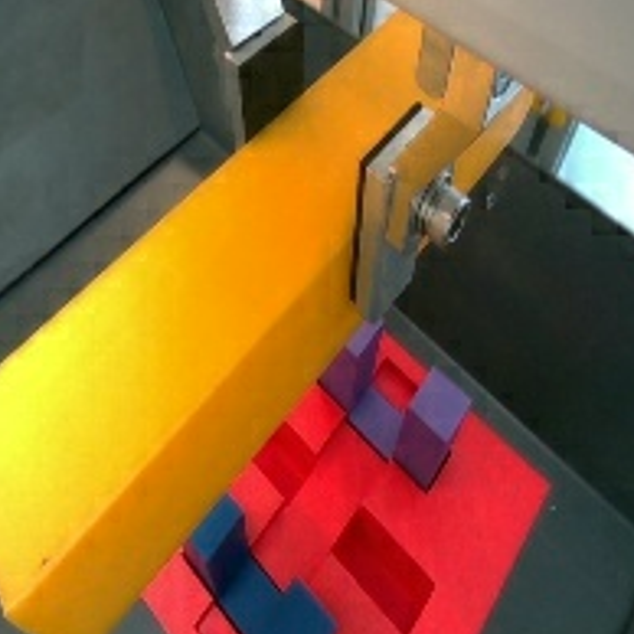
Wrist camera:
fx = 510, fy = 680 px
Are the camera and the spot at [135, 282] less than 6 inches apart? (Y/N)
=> Y.
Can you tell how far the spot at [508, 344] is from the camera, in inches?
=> 16.6 inches.
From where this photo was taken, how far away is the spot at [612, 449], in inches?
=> 15.6 inches.
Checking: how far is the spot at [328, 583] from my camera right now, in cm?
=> 32.6 centimeters.
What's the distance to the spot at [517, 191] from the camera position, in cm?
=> 36.2 centimeters.
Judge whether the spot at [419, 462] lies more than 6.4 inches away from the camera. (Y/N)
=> Y.
